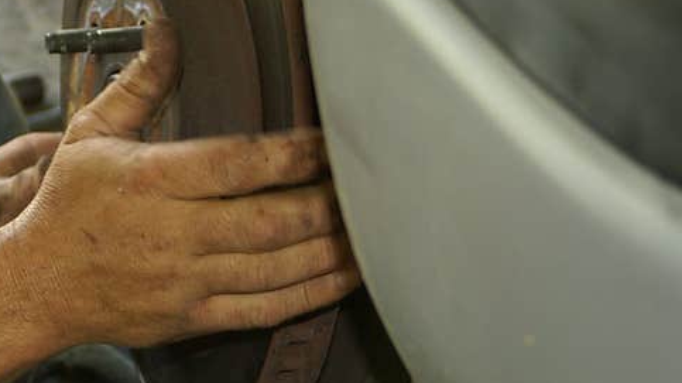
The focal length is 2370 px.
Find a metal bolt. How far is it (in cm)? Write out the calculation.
Pixel: (95, 40)
Endpoints: (44, 41), (141, 38)
Size in pixels = √((141 - 44)² + (41 - 38)²) = 97 px
Physical size ≈ 5.0 cm
Depth = focal length · physical size / size in pixels = 2370 · 5.0 / 97 = 122.2 cm
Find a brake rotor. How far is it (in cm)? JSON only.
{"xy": [225, 96], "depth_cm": 119.3}
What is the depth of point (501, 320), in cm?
90.3
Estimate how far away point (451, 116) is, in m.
0.890
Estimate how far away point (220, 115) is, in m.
1.199
